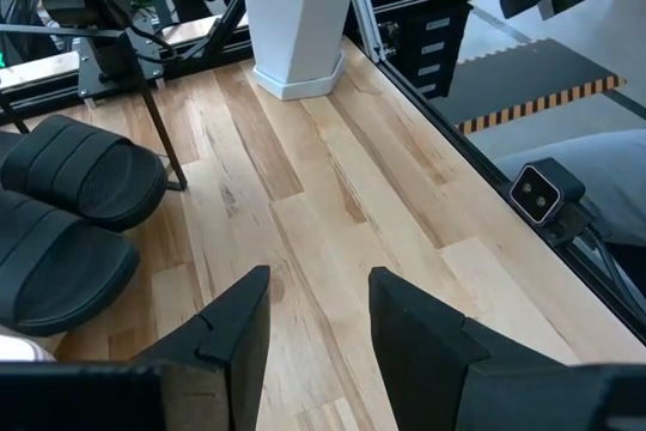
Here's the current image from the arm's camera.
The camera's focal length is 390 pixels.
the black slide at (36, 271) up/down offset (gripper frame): 3.1 inches down
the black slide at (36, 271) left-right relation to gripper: left
